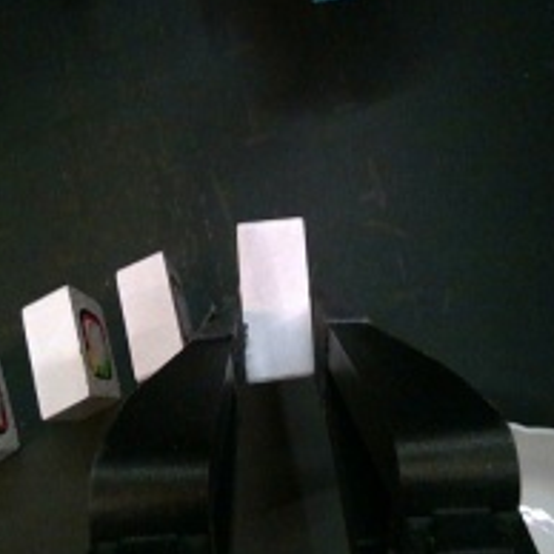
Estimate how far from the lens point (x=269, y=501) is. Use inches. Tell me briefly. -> Seen from the camera, point (x=269, y=501) lies at a depth of 7.8 in.
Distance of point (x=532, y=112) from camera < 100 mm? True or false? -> False.
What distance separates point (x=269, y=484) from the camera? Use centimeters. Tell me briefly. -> In this image, the depth of point (x=269, y=484) is roughly 19.9 cm.
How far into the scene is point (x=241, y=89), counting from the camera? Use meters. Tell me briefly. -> The estimated depth of point (x=241, y=89) from the camera is 0.238 m.
